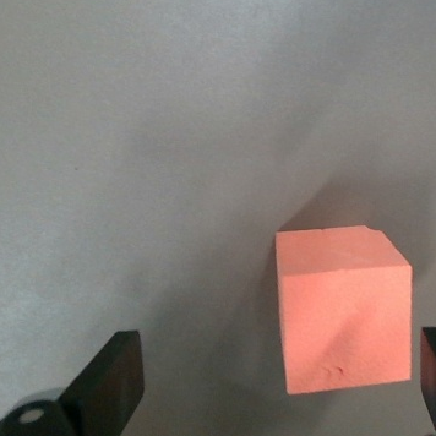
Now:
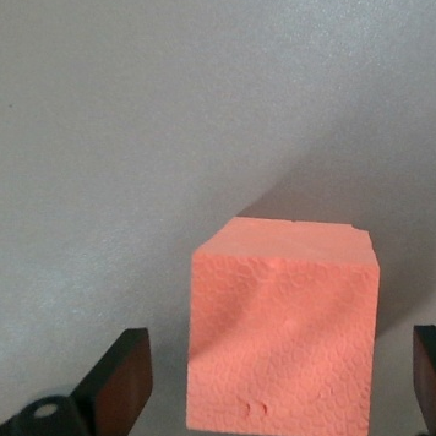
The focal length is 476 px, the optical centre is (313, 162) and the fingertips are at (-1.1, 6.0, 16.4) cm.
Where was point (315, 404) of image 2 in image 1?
[375, 362]
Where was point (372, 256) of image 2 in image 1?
[401, 256]
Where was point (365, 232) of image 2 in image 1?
[380, 231]
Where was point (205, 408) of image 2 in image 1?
[299, 378]
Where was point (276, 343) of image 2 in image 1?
[345, 326]
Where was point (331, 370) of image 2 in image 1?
[384, 338]
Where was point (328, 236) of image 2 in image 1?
[358, 241]
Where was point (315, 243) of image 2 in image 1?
[354, 249]
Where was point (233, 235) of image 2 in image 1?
[294, 253]
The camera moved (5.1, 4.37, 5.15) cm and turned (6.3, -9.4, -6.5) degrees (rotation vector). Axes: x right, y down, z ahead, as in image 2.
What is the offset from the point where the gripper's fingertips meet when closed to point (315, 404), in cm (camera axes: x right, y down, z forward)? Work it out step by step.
In image 1: (375, 362)
Lens distortion: small
With the camera's turn undone = (375, 362) rotated by (-6.3, 9.4, 6.5) degrees = (434, 446)
Parallax in x = 434 − 315 = 119 px
Pixels from centre = 434 − 313 = 121 px
Depth = (focal length × move right − pixels from centre × move ahead) / parallax = (476 × 5.1 − 121 × 5.15) / 119 = (2427.6 − 623.15) / 119 = 1804.45 / 119 = 15.2 cm
Right of the camera = (x − centre x) × depth / focal length = (315 − 313) × 15.2 / 476 = 0.1 cm
Down from the camera = (y − centre y) × depth / focal length = (404 − 162) × 15.2 / 476 = 7.7 cm
Offset = (right, down, depth) − fingertips = (0.1, 7.7, 15.2) − (-1.1, 6.0, 16.4) = (1.2, 1.7, -1.2) cm
Between the fingers? maybe
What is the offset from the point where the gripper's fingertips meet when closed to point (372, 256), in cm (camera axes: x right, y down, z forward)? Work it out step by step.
In image 1: (401, 256)
Lens distortion: small
With the camera's turn undone = (401, 256) rotated by (-6.3, 9.4, 6.5) degrees = (474, 332)
Parallax in x = 474 − 372 = 102 px
Pixels from centre = 474 − 313 = 161 px
Depth = (focal length × move right − pixels from centre × move ahead) / parallax = (476 × 5.1 − 161 × 5.15) / 102 = (2427.6 − 829.15) / 102 = 1598.45 / 102 = 15.7 cm
Right of the camera = (x − centre x) × depth / focal length = (372 − 313) × 15.7 / 476 = 1.9 cm
Down from the camera = (y − centre y) × depth / focal length = (256 − 162) × 15.7 / 476 = 3.1 cm
Offset = (right, down, depth) − fingertips = (1.9, 3.1, 15.7) − (-1.1, 6.0, 16.4) = (3.0, -2.9, -0.7) cm
Between the fingers? no
